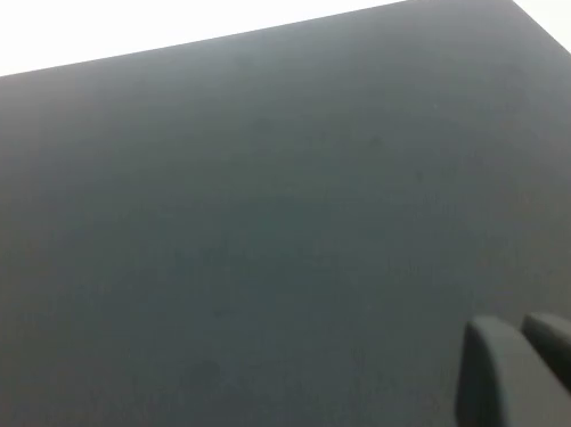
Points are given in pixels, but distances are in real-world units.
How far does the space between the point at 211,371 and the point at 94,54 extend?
33.3 centimetres

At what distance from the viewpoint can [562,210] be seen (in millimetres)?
344

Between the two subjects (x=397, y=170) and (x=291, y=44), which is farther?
(x=291, y=44)

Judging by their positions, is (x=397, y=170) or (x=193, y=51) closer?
(x=397, y=170)

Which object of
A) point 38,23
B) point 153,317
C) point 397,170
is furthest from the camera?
point 38,23

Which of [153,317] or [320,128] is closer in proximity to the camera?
[153,317]

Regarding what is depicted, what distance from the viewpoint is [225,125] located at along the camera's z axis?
1.382 feet

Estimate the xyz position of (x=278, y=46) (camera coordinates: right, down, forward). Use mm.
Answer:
(-5, -122, 507)

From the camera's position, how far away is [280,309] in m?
0.302

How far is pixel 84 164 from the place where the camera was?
0.400 meters

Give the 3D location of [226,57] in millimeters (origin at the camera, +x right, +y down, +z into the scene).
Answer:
(-43, -113, 500)

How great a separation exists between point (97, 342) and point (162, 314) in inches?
1.19

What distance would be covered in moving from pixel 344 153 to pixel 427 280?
107 mm

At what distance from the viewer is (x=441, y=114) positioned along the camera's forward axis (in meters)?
0.417

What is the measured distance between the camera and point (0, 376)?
28.3 centimetres

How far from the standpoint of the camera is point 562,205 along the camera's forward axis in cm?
34.7

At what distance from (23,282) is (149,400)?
100 mm

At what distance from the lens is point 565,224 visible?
0.337 meters

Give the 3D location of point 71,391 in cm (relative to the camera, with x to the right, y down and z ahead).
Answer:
(-8.7, 7.2, 27.4)

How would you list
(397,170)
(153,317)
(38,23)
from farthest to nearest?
(38,23) > (397,170) > (153,317)

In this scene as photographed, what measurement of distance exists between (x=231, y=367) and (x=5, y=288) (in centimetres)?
12.3

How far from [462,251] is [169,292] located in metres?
0.138

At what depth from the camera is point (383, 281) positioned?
312mm
